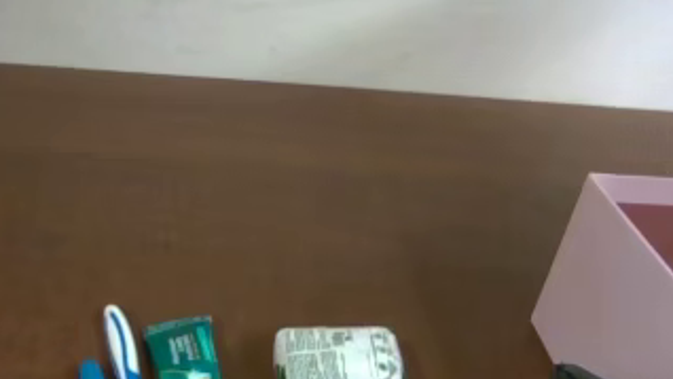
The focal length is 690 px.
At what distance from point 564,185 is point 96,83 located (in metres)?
0.386

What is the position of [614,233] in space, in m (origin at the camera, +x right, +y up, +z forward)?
(0.119, -0.019, 0.326)

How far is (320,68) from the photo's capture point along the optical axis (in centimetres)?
63.1

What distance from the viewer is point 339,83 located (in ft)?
2.101

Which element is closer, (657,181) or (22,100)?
(657,181)

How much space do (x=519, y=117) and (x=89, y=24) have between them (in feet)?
1.270

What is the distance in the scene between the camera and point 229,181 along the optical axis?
18.58 inches

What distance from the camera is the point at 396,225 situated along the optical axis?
456mm

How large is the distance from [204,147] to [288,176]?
7.1 cm

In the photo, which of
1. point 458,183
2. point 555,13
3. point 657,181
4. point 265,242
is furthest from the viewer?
point 555,13

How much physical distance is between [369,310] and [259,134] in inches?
8.05

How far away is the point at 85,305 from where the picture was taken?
1.132ft

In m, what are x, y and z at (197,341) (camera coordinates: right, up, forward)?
(-0.066, -0.072, 0.321)

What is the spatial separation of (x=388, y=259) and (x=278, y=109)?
21.1 cm

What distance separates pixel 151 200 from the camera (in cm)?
43.9

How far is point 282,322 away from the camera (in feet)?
1.187

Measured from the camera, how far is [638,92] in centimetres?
67.4

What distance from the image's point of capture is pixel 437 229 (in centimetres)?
45.8

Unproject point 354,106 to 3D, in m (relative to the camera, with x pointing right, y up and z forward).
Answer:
(0.013, 0.072, 0.605)

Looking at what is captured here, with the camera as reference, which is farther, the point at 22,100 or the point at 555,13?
the point at 555,13

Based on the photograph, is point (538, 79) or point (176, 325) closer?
point (176, 325)

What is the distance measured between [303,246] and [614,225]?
0.171 metres

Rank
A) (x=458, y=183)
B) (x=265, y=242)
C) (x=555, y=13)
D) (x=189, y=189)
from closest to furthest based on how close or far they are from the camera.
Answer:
1. (x=265, y=242)
2. (x=189, y=189)
3. (x=458, y=183)
4. (x=555, y=13)
